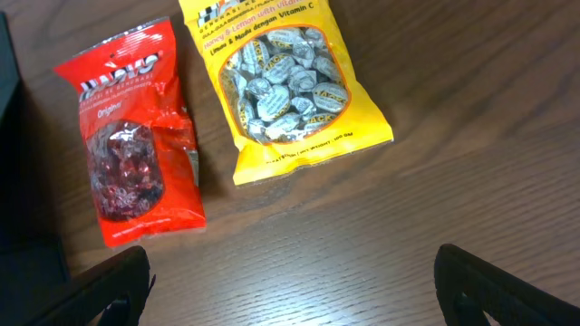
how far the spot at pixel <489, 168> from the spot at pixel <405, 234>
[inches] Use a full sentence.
The spot at pixel <489, 168> and the spot at pixel <405, 234> are 2.7 in apart.
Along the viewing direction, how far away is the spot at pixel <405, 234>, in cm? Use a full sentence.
From the lens, the spot at pixel <405, 234> is about 20.0 cm away.
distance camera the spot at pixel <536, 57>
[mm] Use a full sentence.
The spot at pixel <536, 57> is at a depth of 183 mm.
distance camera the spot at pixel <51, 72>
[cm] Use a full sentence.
Measured from the camera, the spot at pixel <51, 72> is 28.6 cm away.
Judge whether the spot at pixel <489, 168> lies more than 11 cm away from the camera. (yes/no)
yes
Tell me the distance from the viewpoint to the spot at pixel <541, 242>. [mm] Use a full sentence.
The spot at pixel <541, 242> is at a depth of 180 mm.
